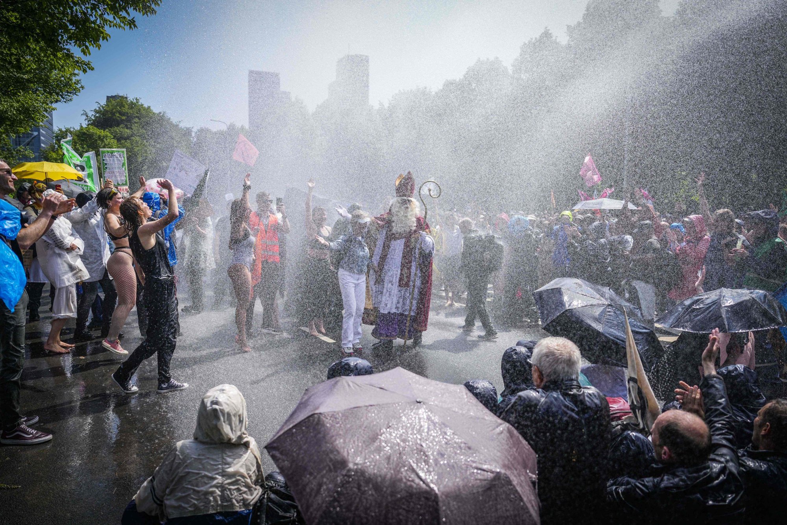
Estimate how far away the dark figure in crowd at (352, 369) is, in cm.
305.7
